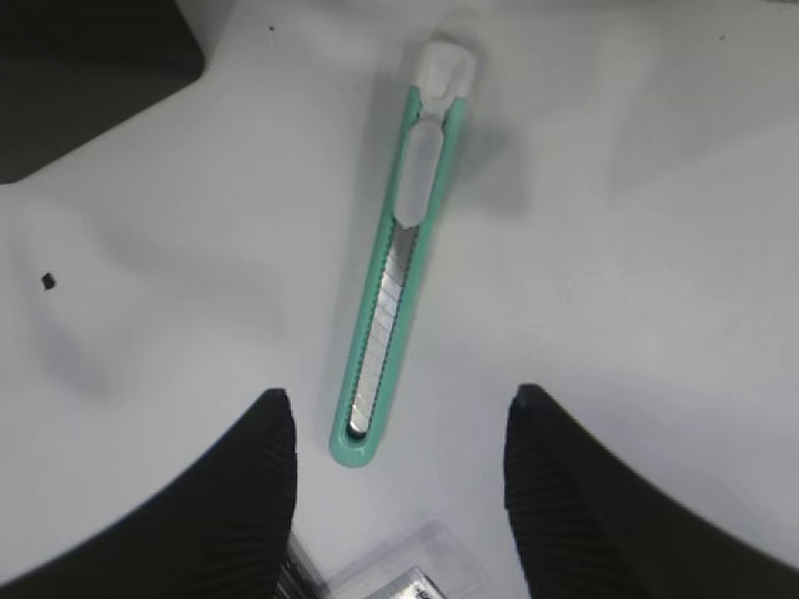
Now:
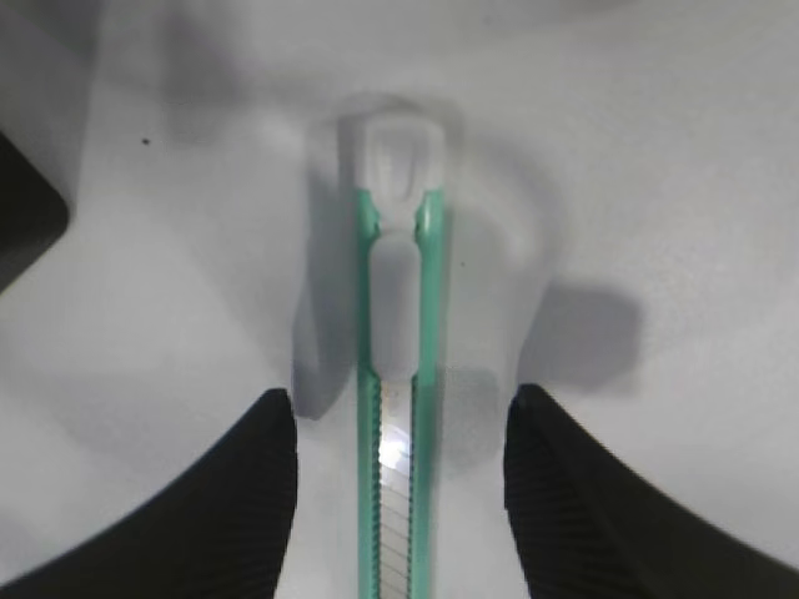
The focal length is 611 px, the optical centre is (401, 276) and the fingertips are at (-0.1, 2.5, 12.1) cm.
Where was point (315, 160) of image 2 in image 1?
[383, 67]
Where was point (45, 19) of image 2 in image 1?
out of view
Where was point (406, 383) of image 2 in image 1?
[411, 230]
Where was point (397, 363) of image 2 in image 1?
[409, 214]
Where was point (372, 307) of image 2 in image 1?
[402, 169]
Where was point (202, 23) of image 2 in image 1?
out of view
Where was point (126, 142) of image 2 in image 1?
[257, 26]
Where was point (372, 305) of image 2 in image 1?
[402, 168]
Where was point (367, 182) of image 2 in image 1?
[418, 82]
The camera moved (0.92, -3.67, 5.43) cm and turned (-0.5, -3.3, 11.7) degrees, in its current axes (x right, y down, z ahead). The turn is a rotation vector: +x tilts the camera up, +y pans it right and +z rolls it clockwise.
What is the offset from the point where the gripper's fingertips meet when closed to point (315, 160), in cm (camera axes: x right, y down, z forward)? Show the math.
In image 1: (383, 67)
Lens distortion: small
Corrected for the turn = (383, 67) rotated by (0.5, 3.3, -11.7) degrees = (375, 66)
Parallax in y = 66 - 160 = -94 px
Pixels from centre = 66 - 276 = -210 px
Depth = (focal length · move down - pixels from centre · move ahead) / parallax = (611 · (-3.67) - (-210) · 5.43) / (-94) = (-2242.37 - (-1140.3)) / (-94) = -1102.07 / (-94) = 11.7 cm
Right of the camera = (x - centre x) · depth / focal length = (315 - 401) · 11.7 / 611 = -1.6 cm
Down from the camera = (y - centre y) · depth / focal length = (160 - 276) · 11.7 / 611 = -2.2 cm
Offset = (right, down, depth) - fingertips = (-1.6, -2.2, 11.7) - (-0.1, 2.5, 12.1) = (-1.5, -4.7, -0.4) cm
Between the fingers? no
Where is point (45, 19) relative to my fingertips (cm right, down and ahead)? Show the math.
In image 1: out of view, so can't triangulate
Estimated depth ≈ 11.2 cm
Right of the camera = (x - centre x) · depth / focal length = (45 - 401) · 11.2 / 611 = -6.5 cm
Down from the camera = (y - centre y) · depth / focal length = (19 - 276) · 11.2 / 611 = -4.7 cm
Offset = (right, down, depth) - fingertips = (-6.5, -4.7, 11.2) - (-0.1, 2.5, 12.1) = (-6.4, -7.2, -0.9) cm
Between the fingers? no
